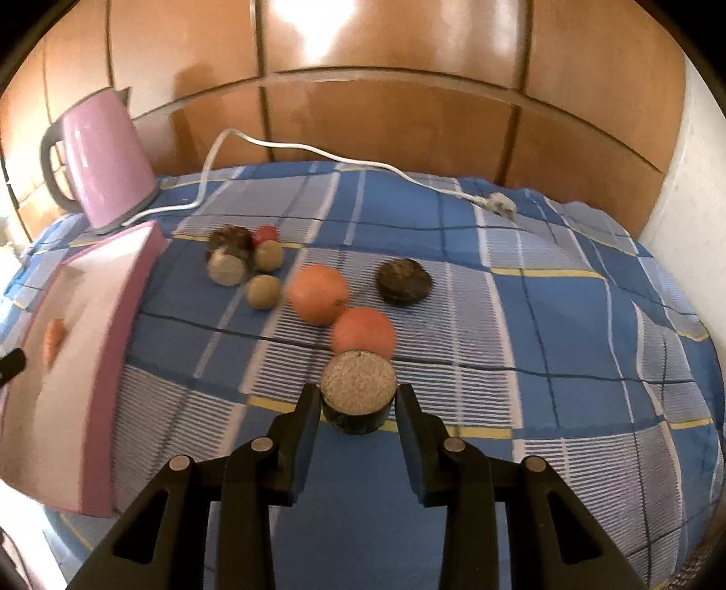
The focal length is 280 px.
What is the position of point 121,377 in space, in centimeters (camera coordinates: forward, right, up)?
(15.3, -18.1, -4.7)

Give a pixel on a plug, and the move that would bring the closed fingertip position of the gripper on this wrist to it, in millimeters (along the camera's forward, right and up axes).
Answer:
(499, 204), offset (156, 171, 171)

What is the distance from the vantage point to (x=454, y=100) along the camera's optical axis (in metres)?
0.293

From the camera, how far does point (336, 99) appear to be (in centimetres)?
32.0

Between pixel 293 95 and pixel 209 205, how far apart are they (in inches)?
8.36

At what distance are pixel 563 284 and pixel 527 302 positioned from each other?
0.047 metres

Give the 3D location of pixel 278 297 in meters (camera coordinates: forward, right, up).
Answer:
(0.200, -0.058, 0.015)

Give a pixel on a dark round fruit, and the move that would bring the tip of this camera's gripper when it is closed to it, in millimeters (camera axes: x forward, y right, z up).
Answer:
(404, 282), offset (68, 33, 61)

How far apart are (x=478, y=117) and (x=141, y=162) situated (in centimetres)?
52.4

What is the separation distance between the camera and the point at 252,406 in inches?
6.02

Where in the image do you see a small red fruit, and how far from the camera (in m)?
(266, 234), 0.235 m

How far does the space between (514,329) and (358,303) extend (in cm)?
12.5

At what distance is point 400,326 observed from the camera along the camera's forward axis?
19.5 cm

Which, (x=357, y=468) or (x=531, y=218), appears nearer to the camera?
(x=357, y=468)

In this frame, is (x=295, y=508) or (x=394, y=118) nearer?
(x=295, y=508)

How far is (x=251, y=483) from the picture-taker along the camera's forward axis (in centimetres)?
6.2

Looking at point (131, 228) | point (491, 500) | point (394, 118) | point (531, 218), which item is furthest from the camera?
point (394, 118)

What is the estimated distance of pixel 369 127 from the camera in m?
0.349

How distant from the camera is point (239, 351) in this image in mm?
179

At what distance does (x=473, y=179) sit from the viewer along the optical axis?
0.376m
